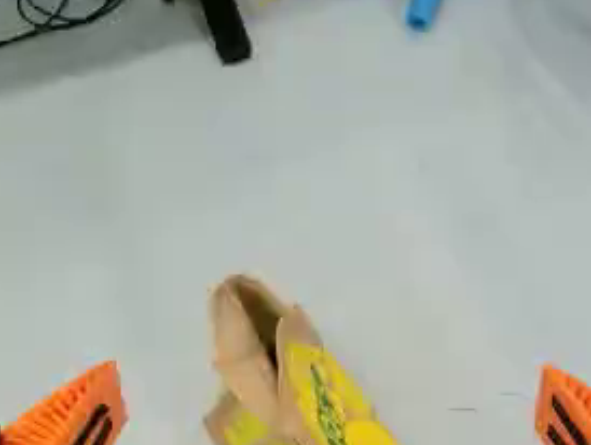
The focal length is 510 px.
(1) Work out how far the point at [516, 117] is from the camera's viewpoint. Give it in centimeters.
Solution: 103.2 cm.
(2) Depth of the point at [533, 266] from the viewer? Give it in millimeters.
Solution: 886 mm.
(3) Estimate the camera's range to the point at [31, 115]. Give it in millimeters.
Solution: 1080 mm.
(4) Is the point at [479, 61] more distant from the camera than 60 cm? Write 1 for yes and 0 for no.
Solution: 1
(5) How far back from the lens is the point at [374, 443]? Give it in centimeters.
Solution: 65.9 cm.
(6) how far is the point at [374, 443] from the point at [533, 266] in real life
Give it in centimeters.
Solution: 44.7 cm.
